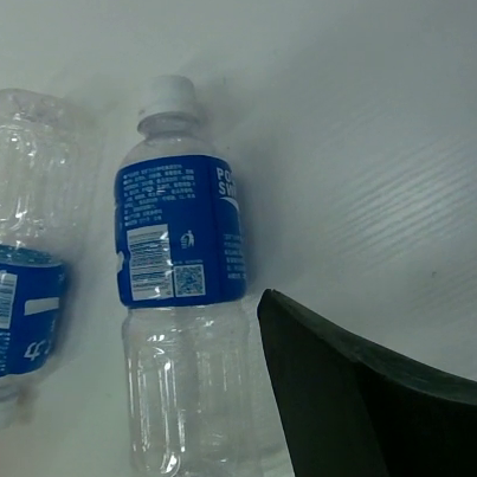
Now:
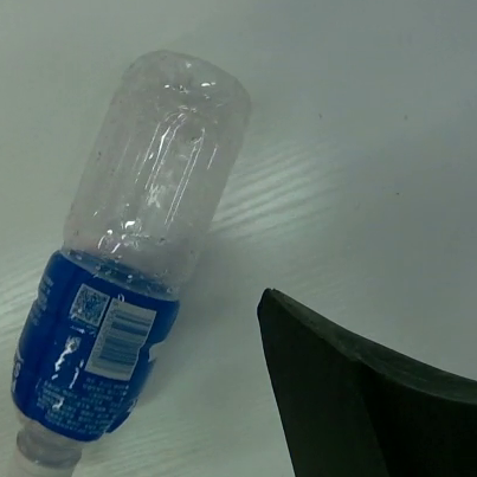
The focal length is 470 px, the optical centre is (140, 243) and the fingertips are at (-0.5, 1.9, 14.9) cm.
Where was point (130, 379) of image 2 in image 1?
[10, 327]
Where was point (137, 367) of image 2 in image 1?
[14, 318]
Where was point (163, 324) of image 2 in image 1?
[37, 285]
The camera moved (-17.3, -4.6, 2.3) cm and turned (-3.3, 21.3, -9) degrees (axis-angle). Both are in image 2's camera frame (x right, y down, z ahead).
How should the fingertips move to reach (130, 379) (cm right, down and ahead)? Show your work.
In image 1: (10, 327)
Lens distortion: small
Corrected for the turn = (10, 327) rotated by (3.3, -21.3, 9) degrees = (-221, 272)
Shift in x = -221 - 130 = -351 px
Pixels from centre = -221 - 140 = -361 px
Depth = (focal length * move right - pixels from centre * move ahead) / shift = (470 * (-17.3) - (-361) * 2.3) / (-351) = (-8131 - (-830.3)) / (-351) = -7300.7 / (-351) = 20.8 cm
Right of the camera = (x - centre x) * depth / focal length = (130 - 140) * 20.8 / 470 = -0.4 cm
Down from the camera = (y - centre y) * depth / focal length = (379 - 243) * 20.8 / 470 = 6.0 cm
Offset = (right, down, depth) - fingertips = (-0.4, 6.0, 20.8) - (-0.5, 1.9, 14.9) = (0.1, 4.1, 5.9) cm
Between the fingers? no
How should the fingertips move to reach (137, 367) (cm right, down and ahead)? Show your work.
In image 1: (14, 318)
Lens distortion: small
Corrected for the turn = (14, 318) rotated by (3.3, -21.3, 9) degrees = (-214, 262)
Shift in x = -214 - 137 = -351 px
Pixels from centre = -214 - 140 = -354 px
Depth = (focal length * move right - pixels from centre * move ahead) / shift = (470 * (-17.3) - (-354) * 2.3) / (-351) = (-8131 - (-814.2)) / (-351) = -7316.8 / (-351) = 20.8 cm
Right of the camera = (x - centre x) * depth / focal length = (137 - 140) * 20.8 / 470 = -0.1 cm
Down from the camera = (y - centre y) * depth / focal length = (367 - 243) * 20.8 / 470 = 5.5 cm
Offset = (right, down, depth) - fingertips = (-0.1, 5.5, 20.8) - (-0.5, 1.9, 14.9) = (0.4, 3.6, 5.9) cm
Between the fingers? no
